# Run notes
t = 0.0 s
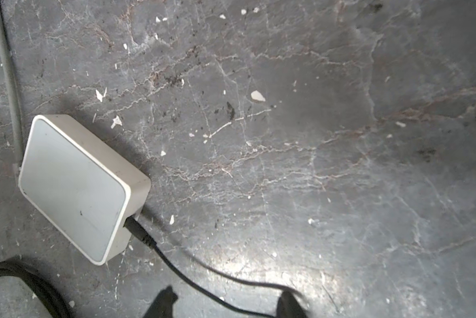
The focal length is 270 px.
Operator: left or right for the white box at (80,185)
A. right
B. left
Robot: B. left
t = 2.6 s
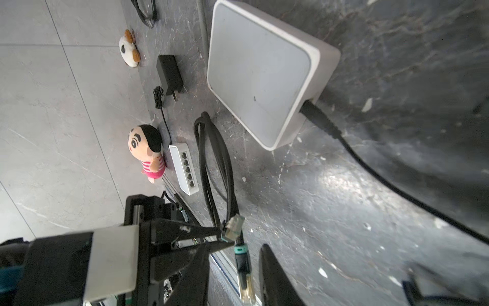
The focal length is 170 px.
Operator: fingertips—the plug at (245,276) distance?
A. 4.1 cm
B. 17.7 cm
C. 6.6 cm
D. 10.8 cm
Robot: C. 6.6 cm
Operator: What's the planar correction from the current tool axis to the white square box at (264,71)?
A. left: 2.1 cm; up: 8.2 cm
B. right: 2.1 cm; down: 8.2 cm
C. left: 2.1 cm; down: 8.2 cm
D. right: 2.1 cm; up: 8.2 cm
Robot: D. right: 2.1 cm; up: 8.2 cm
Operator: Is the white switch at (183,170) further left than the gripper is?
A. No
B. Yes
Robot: B. Yes
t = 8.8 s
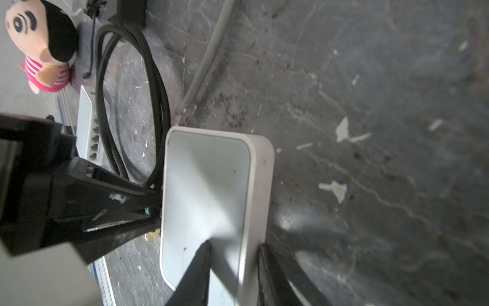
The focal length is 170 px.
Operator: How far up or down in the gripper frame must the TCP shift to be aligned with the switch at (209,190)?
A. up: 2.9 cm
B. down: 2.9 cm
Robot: A. up: 2.9 cm
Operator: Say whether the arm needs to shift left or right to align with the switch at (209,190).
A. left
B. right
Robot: A. left
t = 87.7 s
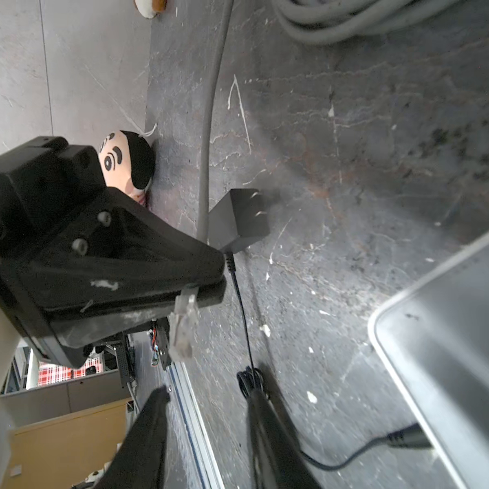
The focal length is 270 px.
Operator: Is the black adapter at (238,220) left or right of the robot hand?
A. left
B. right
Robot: B. right
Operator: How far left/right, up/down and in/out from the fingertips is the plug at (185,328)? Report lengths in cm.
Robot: Left: 0.8 cm; up: 0.8 cm; forward: 2.5 cm
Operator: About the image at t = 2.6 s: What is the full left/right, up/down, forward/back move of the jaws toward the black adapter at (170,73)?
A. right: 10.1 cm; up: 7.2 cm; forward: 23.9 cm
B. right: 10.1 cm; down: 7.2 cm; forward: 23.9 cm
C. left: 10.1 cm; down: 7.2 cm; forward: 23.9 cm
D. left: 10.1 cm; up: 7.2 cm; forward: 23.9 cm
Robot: D. left: 10.1 cm; up: 7.2 cm; forward: 23.9 cm
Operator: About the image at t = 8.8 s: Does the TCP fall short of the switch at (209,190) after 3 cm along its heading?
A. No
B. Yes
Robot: A. No
